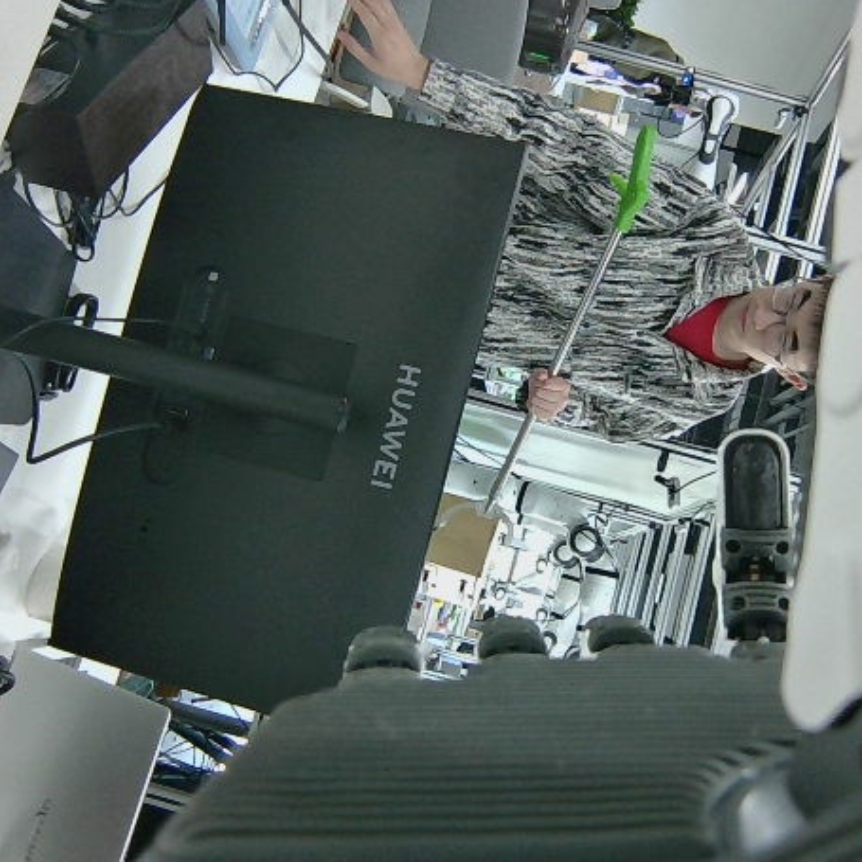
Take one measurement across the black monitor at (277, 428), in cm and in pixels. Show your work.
Physical size ≈ 52.8 cm
Endpoints: (209, 694), (357, 116)
Size in the image = √((357 − 209)² + (694 − 116)²) = 597 px
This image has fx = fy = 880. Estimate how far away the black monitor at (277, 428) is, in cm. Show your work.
Distance from the camera = focal length × physical size ÷ size in the image = 880 × 52.8 ÷ 597 = 77.8 cm
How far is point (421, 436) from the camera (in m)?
0.749
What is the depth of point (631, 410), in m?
1.801
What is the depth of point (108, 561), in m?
0.784
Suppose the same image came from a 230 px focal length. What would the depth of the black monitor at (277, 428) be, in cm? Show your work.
Distance from the camera = focal length × physical size ÷ size in the image = 230 × 52.8 ÷ 597 = 20.3 cm
